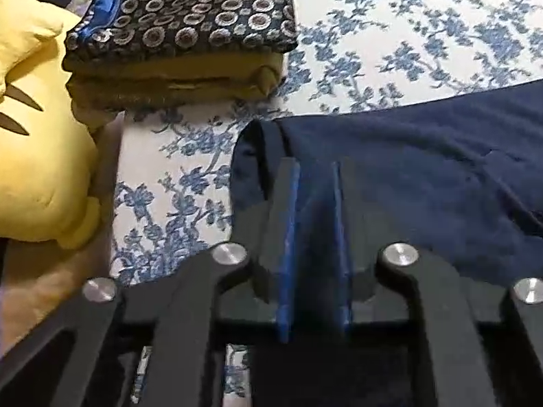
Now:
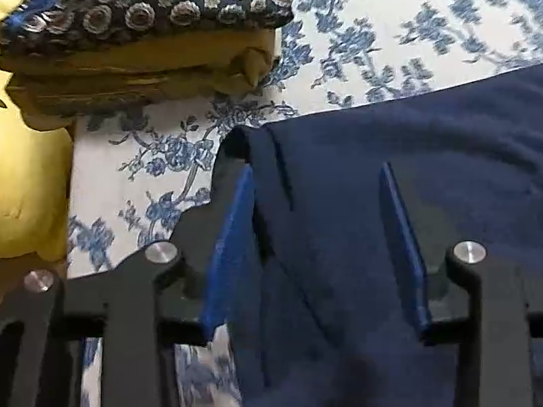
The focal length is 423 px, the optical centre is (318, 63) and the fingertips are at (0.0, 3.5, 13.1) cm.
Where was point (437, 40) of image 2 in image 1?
[410, 70]
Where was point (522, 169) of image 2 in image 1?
[465, 165]
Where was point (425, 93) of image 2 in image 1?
[394, 107]
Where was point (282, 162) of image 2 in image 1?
[287, 144]
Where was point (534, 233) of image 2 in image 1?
[472, 212]
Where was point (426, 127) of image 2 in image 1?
[391, 130]
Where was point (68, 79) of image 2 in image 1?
[121, 82]
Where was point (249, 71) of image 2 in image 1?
[262, 83]
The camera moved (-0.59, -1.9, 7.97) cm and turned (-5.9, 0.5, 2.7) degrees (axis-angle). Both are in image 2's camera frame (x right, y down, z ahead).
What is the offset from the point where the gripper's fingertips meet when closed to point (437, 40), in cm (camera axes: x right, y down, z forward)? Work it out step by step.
In image 1: (410, 70)
Lens distortion: too large to triangulate
Estimated depth ≈ 28.2 cm
Right of the camera ≈ 8.2 cm
Down from the camera ≈ -1.6 cm
Offset = (right, down, depth) − fingertips = (8.2, -1.6, 28.2) − (0.0, 3.5, 13.1) = (8.2, -5.1, 15.1) cm
Between the fingers? no
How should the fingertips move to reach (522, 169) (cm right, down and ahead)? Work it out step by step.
In image 1: (465, 165)
Lens distortion: too large to triangulate
Estimated depth ≈ 20.1 cm
Right of the camera ≈ 10.8 cm
Down from the camera ≈ 5.6 cm
Offset = (right, down, depth) − fingertips = (10.8, 5.6, 20.1) − (0.0, 3.5, 13.1) = (10.8, 2.1, 7.0) cm
Between the fingers? no
